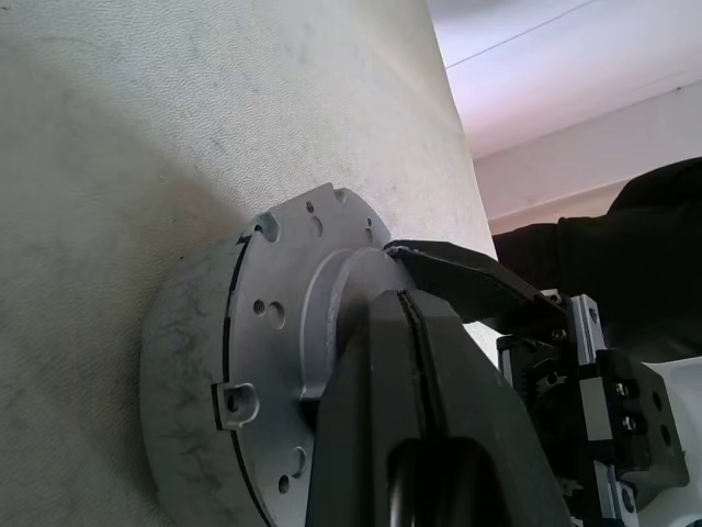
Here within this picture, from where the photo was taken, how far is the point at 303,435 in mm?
88

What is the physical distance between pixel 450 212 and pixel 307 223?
304 millimetres

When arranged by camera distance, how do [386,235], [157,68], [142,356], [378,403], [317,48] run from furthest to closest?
[317,48]
[386,235]
[157,68]
[142,356]
[378,403]

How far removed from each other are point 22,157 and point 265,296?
5.4 centimetres

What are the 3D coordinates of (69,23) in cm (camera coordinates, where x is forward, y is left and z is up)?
(9.8, 6.6, 5.6)

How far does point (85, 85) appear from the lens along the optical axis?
98 millimetres

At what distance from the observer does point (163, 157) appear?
11.3cm

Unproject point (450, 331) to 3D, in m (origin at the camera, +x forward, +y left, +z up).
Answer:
(0.076, -0.017, -0.012)

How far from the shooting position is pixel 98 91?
10.1 centimetres

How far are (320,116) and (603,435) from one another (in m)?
0.172

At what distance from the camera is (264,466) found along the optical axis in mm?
79

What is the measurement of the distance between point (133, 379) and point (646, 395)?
150mm

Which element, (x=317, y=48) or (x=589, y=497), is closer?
(x=589, y=497)

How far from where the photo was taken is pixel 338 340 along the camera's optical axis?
0.093 metres

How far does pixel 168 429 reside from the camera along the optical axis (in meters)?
0.082

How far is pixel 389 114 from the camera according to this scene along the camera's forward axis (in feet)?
1.008

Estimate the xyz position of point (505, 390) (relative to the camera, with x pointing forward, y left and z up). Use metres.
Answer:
(0.068, -0.023, -0.019)

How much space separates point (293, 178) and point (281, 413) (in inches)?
4.19

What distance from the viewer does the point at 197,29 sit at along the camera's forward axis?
13.9cm

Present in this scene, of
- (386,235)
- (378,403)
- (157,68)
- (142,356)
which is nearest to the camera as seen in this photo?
(378,403)

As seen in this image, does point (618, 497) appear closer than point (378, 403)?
No

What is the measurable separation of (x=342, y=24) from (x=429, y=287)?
0.202 meters

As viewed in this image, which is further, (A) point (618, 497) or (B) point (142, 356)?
(A) point (618, 497)
